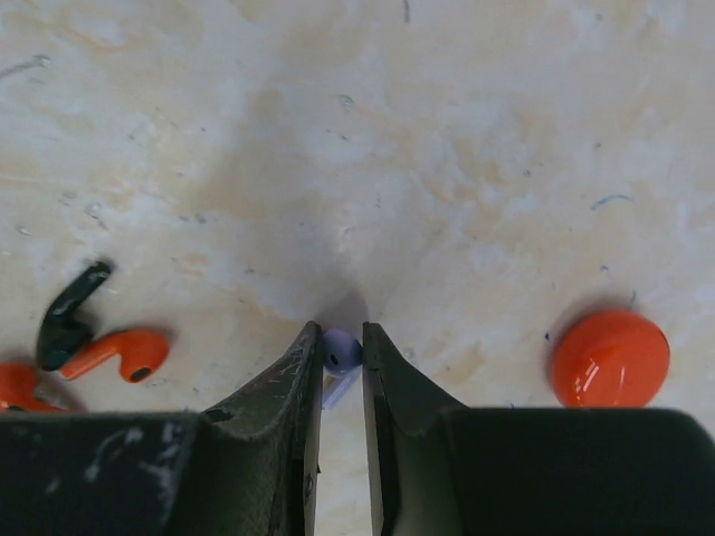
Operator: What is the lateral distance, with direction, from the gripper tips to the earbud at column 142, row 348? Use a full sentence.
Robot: Compared with the fingertips, the earbud at column 142, row 348 sits off to the side by 60 millimetres to the left.
